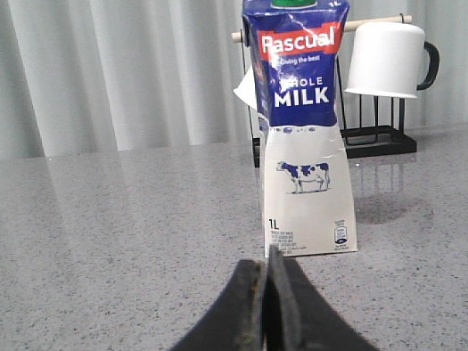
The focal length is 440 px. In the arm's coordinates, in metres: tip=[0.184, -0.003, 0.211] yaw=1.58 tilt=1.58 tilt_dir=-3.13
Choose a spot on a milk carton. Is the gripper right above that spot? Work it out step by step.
Milk carton: at (309, 219)
Spot straight below the gripper: below the image
Gap right in the image: about 0.037 m
Gap up in the image: about 0.213 m
Image right, in the arm's axes = (cos(yaw), sin(yaw)) = (cos(1.58), sin(1.58)) = (-0.009, 1.000)
Image up, in the arm's axes = (-sin(yaw), cos(yaw)) = (-1.000, -0.009)
Move = gap right * image right + gap up * image up = 0.037 * (-0.009, 1.000) + 0.213 * (-1.000, -0.009) = (-0.213, 0.035) m
Target = tip + move = (0.184, -0.003) + (-0.213, 0.035) = (-0.029, 0.032) m
Length of the move = sqrt((-0.213)^2 + 0.035^2) = 0.216 m
Lined up (within 0.02 m)? 0.216 >= 0.02, so no
